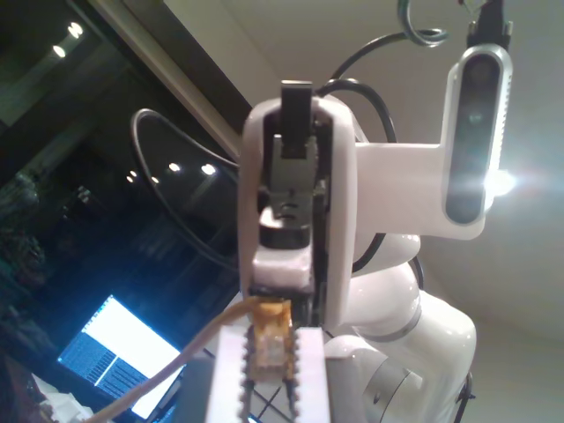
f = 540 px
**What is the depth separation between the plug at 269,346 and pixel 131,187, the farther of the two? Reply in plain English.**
Around 3.07 metres deeper.

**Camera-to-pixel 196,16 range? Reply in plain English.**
The camera is 2.52 metres from pixel 196,16.

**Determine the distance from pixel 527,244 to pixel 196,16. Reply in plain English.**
Best guess: 1.94 metres.

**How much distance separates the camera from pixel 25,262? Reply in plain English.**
Looks like 2.91 metres.

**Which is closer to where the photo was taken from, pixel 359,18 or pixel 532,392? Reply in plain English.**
It looks like pixel 359,18 is nearer.

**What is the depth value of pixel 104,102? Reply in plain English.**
Close to 3.04 metres.

